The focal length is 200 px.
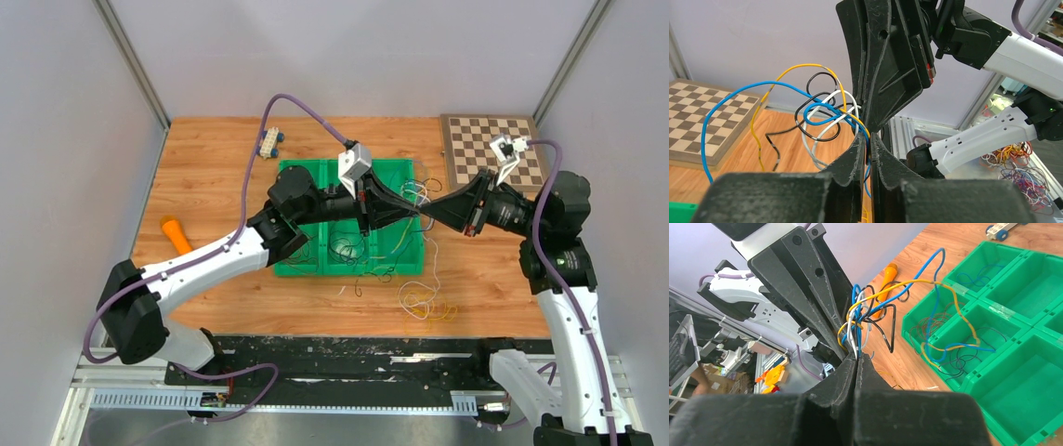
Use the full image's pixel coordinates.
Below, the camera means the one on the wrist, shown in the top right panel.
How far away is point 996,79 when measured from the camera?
2.141ft

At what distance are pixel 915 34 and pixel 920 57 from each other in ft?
0.067

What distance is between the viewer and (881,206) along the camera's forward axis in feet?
0.168

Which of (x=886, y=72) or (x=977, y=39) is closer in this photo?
(x=886, y=72)

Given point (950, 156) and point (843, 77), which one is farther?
point (843, 77)

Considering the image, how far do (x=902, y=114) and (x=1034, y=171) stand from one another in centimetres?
45.8

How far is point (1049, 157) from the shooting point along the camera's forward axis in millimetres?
2104

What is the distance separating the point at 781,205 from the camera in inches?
1.22

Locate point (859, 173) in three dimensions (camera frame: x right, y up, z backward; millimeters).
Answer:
(-4, -23, -78)

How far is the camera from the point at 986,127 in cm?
40.5

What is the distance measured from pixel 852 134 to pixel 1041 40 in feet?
1.674

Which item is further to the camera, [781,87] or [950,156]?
[781,87]

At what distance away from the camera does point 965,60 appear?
0.268m

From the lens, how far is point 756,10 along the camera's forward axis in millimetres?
552

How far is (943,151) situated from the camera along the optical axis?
1.425ft

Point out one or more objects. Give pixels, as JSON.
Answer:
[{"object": "cables", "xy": [817, 111]}]

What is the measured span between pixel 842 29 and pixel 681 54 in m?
0.736

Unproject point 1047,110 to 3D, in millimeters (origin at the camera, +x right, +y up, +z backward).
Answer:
(308, 5, -343)
